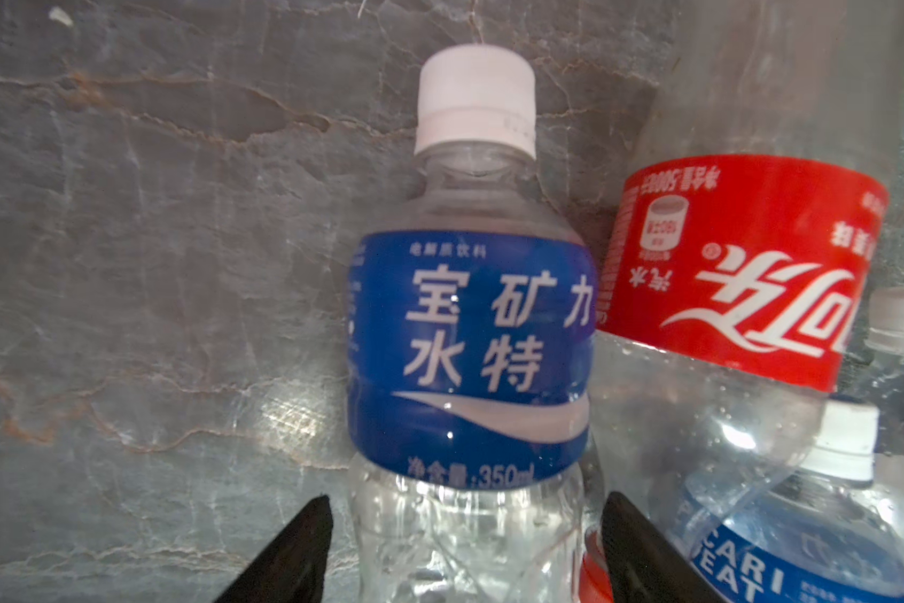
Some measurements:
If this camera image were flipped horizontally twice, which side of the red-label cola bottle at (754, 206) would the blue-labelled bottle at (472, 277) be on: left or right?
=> Left
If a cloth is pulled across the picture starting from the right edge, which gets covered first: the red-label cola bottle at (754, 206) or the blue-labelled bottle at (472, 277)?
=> The red-label cola bottle
